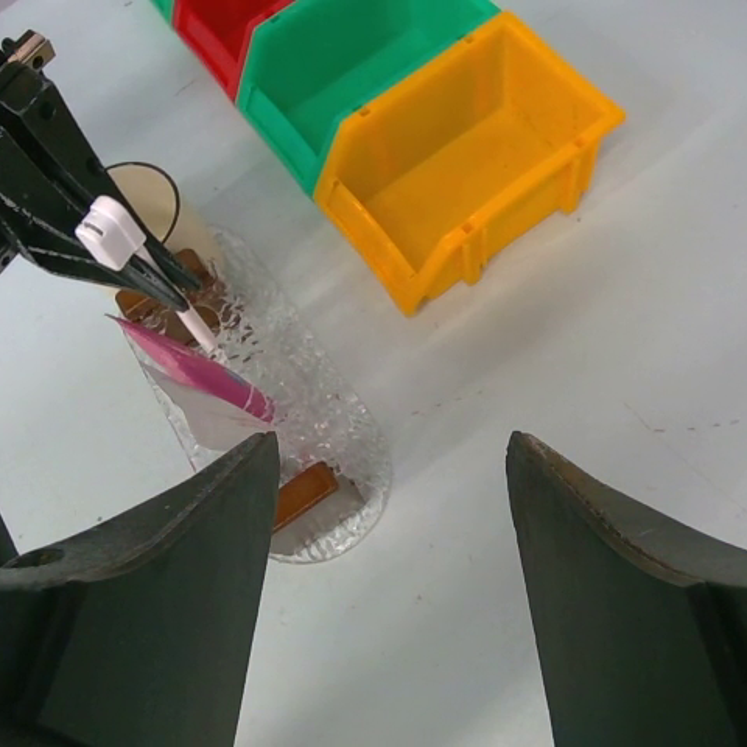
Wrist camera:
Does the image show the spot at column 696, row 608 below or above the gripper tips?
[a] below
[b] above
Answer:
a
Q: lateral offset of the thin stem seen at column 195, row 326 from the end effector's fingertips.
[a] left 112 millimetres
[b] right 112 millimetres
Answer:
a
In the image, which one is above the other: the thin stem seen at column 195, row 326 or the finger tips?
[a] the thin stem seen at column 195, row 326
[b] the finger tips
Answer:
a
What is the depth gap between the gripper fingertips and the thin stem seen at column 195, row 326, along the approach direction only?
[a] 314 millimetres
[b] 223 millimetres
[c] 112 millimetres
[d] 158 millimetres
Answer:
d
